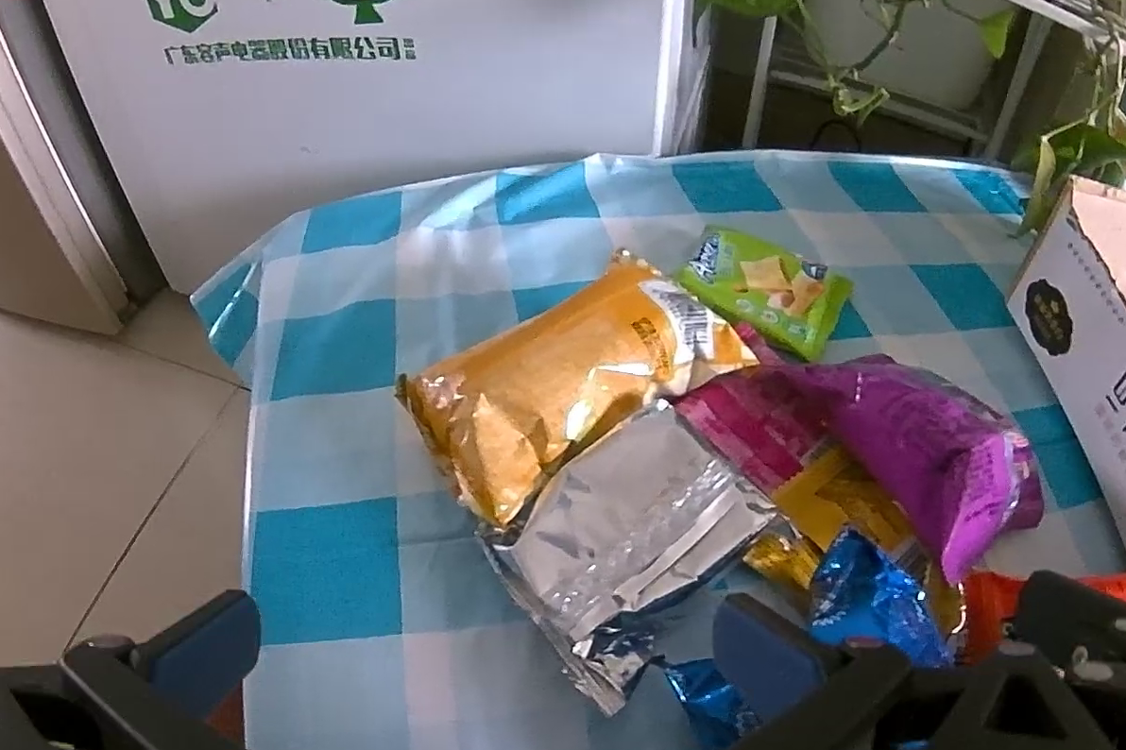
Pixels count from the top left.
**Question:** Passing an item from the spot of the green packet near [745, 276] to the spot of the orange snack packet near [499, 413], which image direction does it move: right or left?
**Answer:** left

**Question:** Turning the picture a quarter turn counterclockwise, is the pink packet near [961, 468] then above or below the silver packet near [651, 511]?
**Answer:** above

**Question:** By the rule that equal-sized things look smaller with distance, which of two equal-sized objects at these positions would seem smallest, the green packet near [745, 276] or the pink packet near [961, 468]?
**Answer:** the green packet

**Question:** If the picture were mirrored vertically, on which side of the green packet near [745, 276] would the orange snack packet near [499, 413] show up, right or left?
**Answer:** left

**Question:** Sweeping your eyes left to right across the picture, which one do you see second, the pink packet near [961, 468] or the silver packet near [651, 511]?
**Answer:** the pink packet

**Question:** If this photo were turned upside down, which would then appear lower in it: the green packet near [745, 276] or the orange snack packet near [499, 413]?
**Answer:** the green packet

